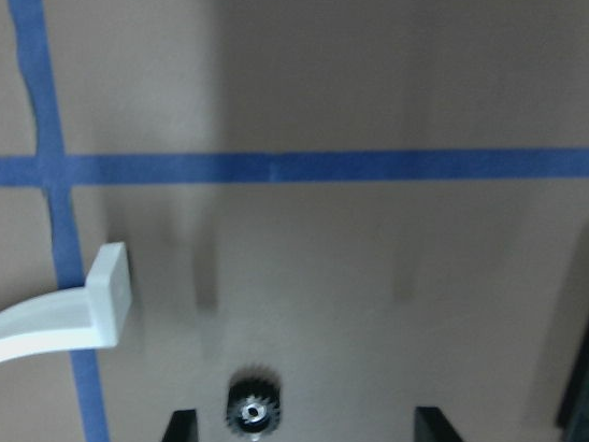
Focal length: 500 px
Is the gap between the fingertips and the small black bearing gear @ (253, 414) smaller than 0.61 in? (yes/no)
No
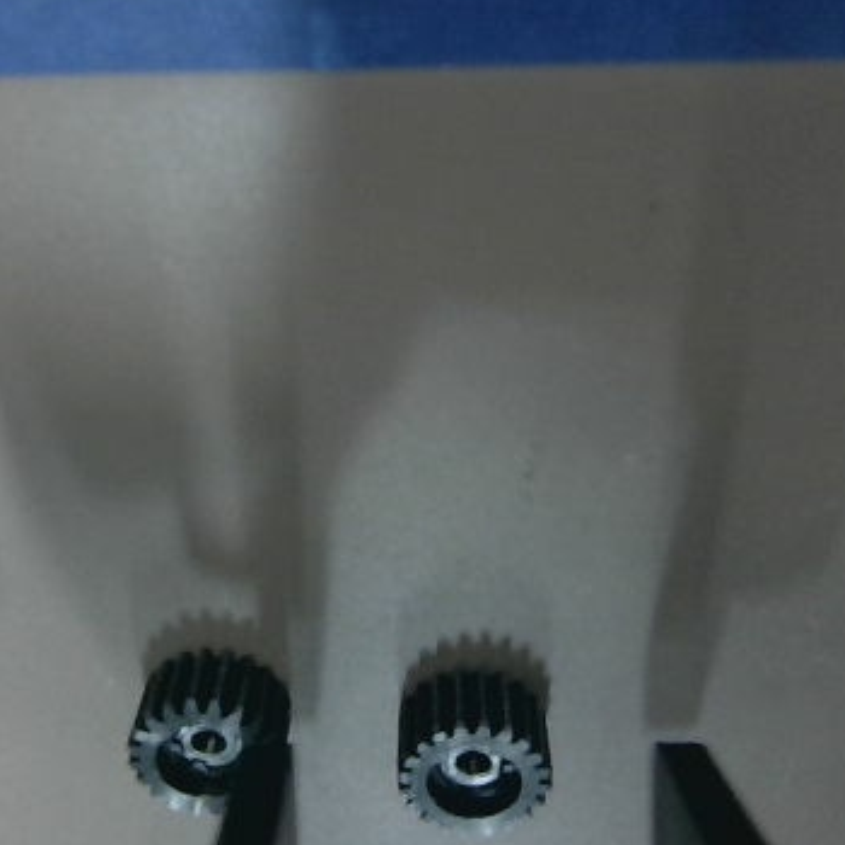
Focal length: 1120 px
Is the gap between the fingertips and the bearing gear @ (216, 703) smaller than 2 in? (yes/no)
Yes
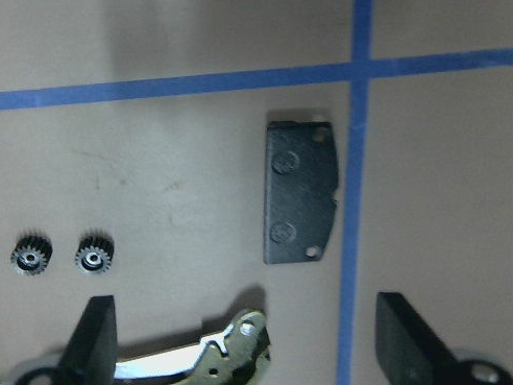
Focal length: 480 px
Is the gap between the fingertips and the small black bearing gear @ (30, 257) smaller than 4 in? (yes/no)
No
